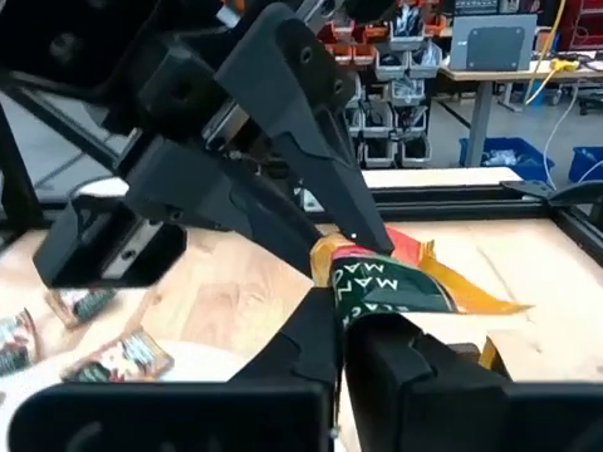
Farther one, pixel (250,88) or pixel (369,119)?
pixel (369,119)

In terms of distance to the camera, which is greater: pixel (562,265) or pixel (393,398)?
pixel (562,265)

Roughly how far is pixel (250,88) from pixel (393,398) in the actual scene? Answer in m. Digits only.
0.097

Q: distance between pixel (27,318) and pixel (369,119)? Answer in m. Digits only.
1.795

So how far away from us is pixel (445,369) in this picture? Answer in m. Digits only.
0.061

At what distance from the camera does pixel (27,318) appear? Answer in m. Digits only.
0.392

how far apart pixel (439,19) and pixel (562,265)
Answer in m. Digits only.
1.710

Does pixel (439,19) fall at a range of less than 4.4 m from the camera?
yes

